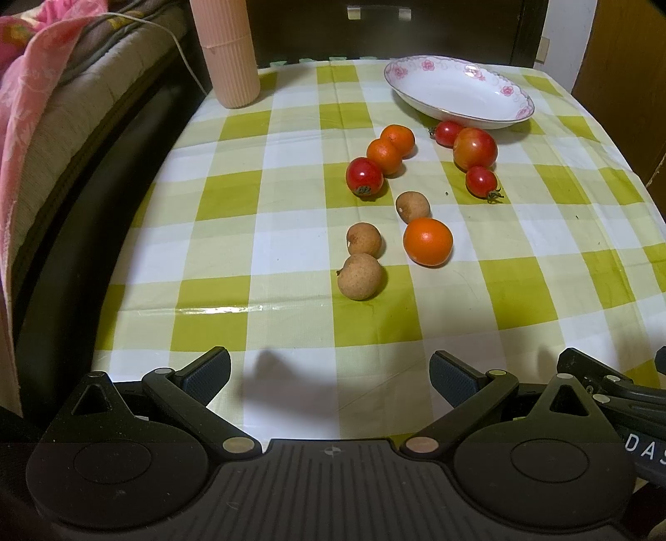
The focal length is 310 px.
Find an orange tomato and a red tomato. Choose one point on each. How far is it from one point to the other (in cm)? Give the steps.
Orange tomato: at (426, 239), depth: about 19.9 cm
Red tomato: at (475, 147), depth: about 23.7 cm
Difference across the image: about 11.1 cm
Depth difference = 23.7 - 19.9 = 3.8 cm
Total distance = sqrt(difference across the image^2 + depth difference^2) = sqrt(11.1^2 + 3.8^2) = 11.7 cm
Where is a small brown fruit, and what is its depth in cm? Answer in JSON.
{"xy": [412, 205], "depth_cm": 21.8}
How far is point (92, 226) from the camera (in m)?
0.209
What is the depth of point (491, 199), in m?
0.247
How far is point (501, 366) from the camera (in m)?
0.177
